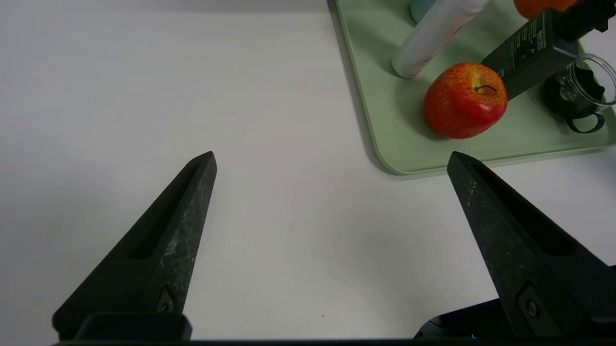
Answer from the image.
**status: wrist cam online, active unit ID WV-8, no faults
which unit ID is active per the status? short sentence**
The active unit ID is WV-8.

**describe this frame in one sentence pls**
An open black gripper is over a white surface, with a green tray at the upper right holding a red apple, a dark box, a glass container and other items.

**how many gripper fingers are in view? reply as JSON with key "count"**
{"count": 2}

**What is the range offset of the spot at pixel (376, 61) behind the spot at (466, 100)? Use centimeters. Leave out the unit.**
7.3

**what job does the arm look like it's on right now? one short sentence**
It looks like a pick-and-place job involving items on a tabletop.

